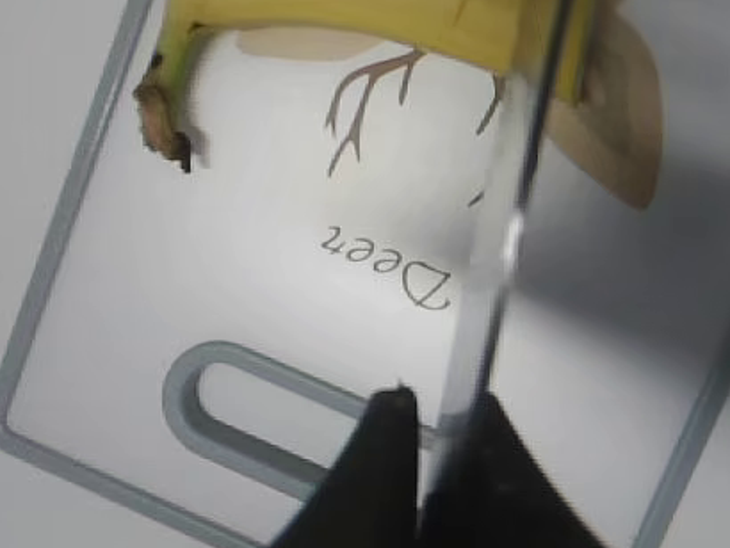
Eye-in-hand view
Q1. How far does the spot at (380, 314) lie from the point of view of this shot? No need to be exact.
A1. 29 cm.

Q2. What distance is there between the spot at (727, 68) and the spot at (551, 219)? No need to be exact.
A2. 7 cm.

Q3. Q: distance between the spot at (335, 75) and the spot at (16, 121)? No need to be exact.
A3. 11 cm.

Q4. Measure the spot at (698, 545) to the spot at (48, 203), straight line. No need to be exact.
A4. 25 cm.

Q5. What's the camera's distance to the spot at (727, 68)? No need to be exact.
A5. 25 cm.

